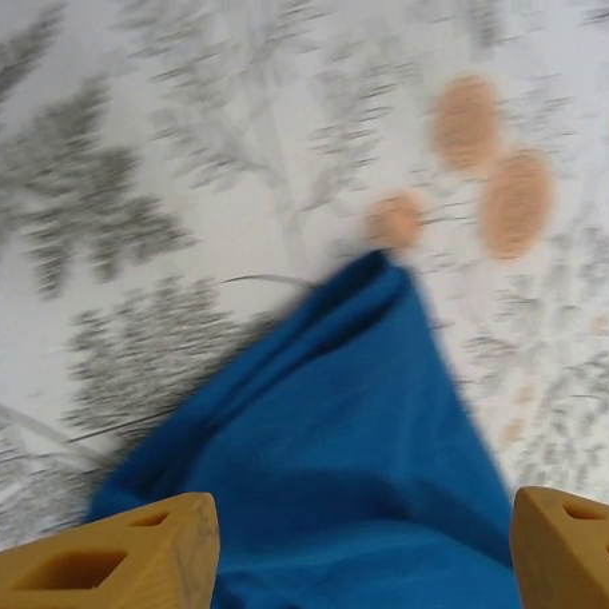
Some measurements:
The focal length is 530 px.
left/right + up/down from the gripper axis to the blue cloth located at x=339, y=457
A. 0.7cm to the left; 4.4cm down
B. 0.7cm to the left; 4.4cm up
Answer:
A.
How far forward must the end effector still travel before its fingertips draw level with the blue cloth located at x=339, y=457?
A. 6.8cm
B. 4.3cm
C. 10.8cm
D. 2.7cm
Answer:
A.
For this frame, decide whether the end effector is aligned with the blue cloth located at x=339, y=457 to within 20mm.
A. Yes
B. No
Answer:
B.
